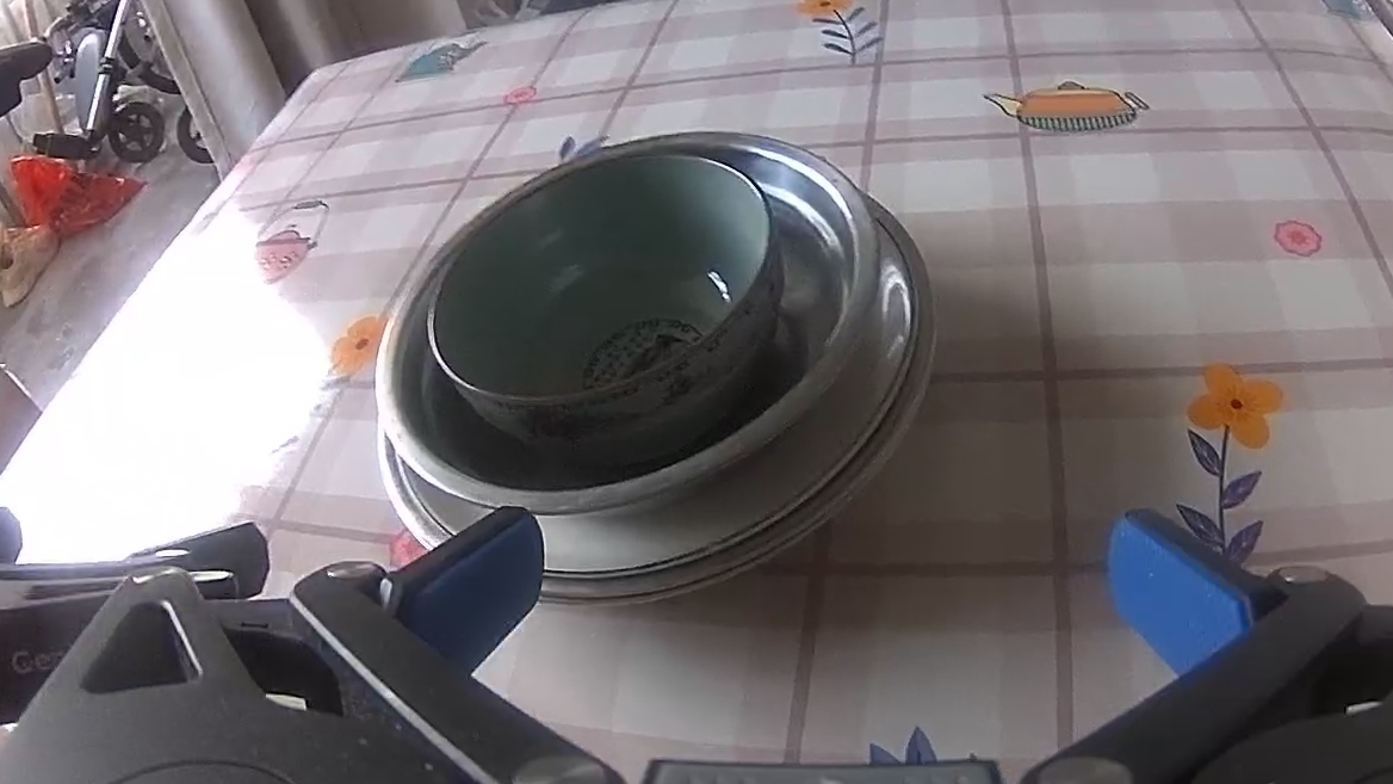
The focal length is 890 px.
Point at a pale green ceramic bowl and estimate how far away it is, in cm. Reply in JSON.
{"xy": [608, 298], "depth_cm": 31.5}
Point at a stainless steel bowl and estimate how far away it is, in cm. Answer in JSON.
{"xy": [823, 275], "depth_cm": 27.7}
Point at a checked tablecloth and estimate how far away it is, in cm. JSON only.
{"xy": [1109, 322], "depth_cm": 31.4}
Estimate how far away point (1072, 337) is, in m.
0.313
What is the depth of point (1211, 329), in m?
0.303
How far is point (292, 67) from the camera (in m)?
1.510
